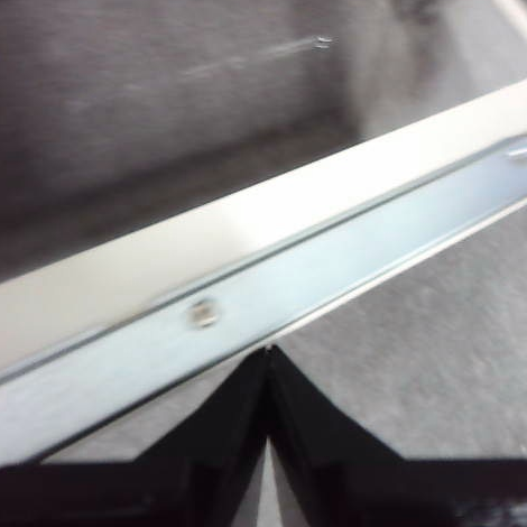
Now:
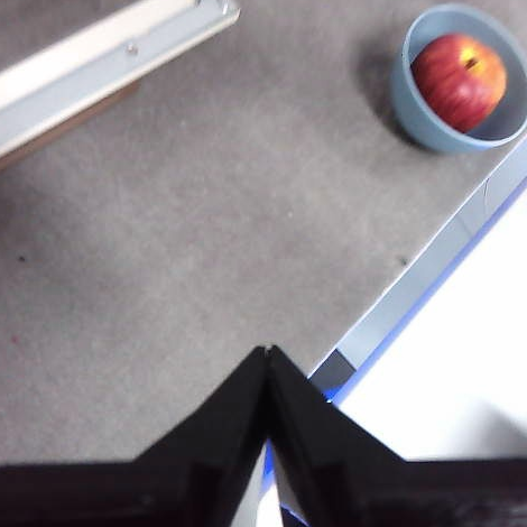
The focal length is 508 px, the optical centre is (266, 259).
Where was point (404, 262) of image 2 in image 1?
out of view
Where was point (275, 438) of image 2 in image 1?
on the gripper
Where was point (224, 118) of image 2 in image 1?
[475, 289]
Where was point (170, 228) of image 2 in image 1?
hidden
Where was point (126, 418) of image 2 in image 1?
out of view
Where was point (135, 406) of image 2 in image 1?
out of view
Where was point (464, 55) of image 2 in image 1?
out of view
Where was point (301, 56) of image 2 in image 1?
out of view
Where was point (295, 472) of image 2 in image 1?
on the gripper
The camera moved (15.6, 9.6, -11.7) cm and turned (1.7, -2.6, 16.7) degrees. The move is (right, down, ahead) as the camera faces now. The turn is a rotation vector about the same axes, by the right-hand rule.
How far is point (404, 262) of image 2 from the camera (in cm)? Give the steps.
Match in image 1: out of view, so can't triangulate
Estimated depth ≈ 40.0 cm
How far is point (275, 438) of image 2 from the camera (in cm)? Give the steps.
Match in image 1: it moves with the camera, so can't triangulate
Estimated depth ≈ 10.9 cm
